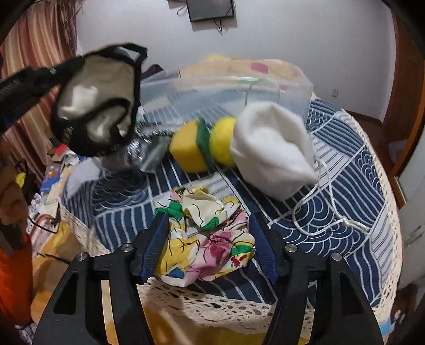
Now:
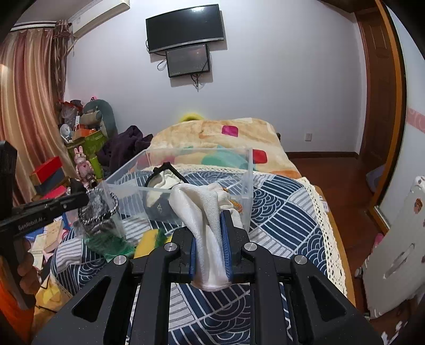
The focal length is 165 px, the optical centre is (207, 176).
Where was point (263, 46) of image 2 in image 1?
out of view
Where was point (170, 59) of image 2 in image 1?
[191, 4]
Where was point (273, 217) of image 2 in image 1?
[322, 127]
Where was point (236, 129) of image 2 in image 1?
[265, 67]
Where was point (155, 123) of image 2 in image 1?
[176, 66]
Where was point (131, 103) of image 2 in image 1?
[150, 49]
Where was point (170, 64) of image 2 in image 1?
[191, 9]
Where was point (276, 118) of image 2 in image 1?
[303, 68]
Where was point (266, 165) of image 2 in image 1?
hidden
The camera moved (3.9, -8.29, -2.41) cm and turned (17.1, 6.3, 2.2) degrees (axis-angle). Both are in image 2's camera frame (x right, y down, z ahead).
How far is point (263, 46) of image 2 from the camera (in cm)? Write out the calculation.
Match in image 1: out of view, so can't triangulate
Estimated depth ≈ 111.3 cm
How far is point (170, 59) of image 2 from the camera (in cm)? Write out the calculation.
Match in image 1: (191, 4)
Lens distortion: too large to triangulate
Estimated depth ≈ 120.8 cm
